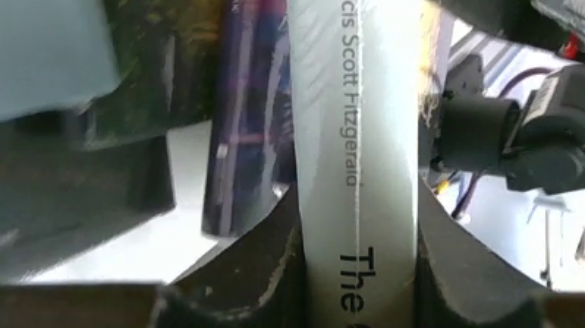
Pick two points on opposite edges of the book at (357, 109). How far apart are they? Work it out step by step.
True size ≈ 1.8 cm
Endpoints: (294, 114), (417, 106)
Apparent size = √((417 - 294)² + (114 - 106)²) = 123 px
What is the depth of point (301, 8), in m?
0.08
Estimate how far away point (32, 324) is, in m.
0.03
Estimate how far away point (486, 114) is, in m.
0.43
